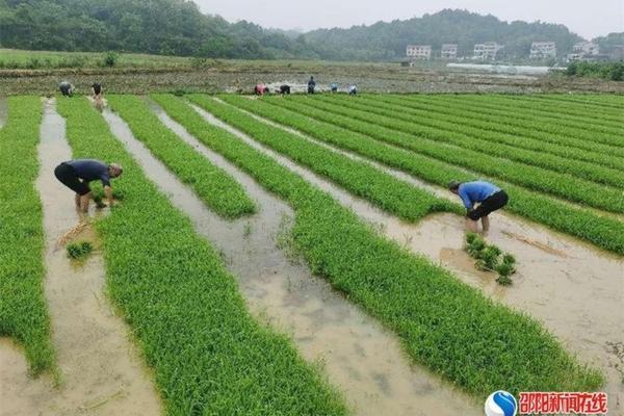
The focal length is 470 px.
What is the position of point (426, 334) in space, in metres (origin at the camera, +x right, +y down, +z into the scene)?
(1.55, 1.71, 6.32)

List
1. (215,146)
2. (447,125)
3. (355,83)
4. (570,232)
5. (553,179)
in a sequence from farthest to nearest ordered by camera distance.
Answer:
(355,83), (447,125), (215,146), (553,179), (570,232)

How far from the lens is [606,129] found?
21438 millimetres

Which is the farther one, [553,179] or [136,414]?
[553,179]

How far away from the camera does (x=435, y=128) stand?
21594mm

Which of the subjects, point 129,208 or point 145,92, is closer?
point 129,208

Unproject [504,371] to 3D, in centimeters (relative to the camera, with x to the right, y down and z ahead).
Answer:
(236, 201, 574)

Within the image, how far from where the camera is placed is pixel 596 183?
1392 cm

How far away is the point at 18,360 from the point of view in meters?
5.84

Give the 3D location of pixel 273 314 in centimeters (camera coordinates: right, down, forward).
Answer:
(-58, 160, 701)

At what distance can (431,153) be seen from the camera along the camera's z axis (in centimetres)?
1666

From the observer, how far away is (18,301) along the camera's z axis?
6.81m

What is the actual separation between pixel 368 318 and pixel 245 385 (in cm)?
234

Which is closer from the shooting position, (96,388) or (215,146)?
(96,388)

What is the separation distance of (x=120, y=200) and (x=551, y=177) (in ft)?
39.1

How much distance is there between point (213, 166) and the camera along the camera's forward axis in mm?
14062

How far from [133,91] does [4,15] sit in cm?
4532

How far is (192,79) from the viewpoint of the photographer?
4275 centimetres

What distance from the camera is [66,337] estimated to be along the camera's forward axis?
629 centimetres

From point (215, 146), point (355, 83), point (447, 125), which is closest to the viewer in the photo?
point (215, 146)

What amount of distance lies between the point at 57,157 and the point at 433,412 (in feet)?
46.5

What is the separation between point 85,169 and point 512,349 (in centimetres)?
866

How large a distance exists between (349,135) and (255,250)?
34.7ft
